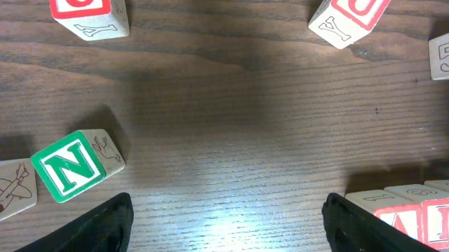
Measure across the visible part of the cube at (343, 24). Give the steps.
True size ~ 4.0 cm
Edges: (309, 24), (376, 24)
Size in the image = 376 - 309 = 67 px
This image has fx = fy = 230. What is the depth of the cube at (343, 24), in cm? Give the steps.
Distance from the camera = focal length * true size / size in the image = 230 * 4.0 / 67 = 13.7 cm
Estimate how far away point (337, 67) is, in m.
0.16
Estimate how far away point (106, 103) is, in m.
0.15
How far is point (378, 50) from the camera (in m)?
0.17
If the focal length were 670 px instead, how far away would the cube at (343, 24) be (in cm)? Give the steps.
Distance from the camera = focal length * true size / size in the image = 670 * 4.0 / 67 = 40.0 cm
